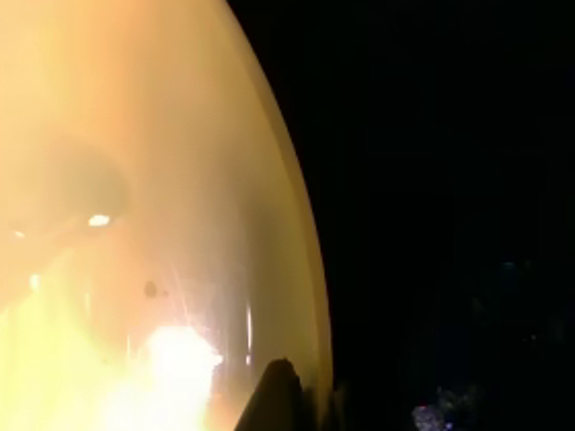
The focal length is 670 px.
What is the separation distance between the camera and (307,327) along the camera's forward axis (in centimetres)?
10.4

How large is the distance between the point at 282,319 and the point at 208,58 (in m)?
0.04

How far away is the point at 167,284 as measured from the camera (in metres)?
0.11

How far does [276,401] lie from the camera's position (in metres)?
0.08

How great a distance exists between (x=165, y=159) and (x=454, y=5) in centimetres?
5.1

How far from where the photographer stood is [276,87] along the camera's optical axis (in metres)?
0.10

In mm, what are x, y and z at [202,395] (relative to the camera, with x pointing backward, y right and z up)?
(-113, -14, -30)

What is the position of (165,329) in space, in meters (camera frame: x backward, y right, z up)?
(-0.114, -0.021, -0.019)

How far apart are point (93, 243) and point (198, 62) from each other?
3.7 cm

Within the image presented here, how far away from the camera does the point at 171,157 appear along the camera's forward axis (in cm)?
10.9

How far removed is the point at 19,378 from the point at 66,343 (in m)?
0.01

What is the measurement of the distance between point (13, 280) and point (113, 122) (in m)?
0.04

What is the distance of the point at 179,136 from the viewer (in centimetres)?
10.8

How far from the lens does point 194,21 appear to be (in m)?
0.10

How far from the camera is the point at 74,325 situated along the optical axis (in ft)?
0.39

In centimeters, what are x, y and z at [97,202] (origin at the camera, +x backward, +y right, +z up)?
(-11.4, -3.2, 0.2)

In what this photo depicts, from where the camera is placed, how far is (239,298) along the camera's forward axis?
0.356 ft
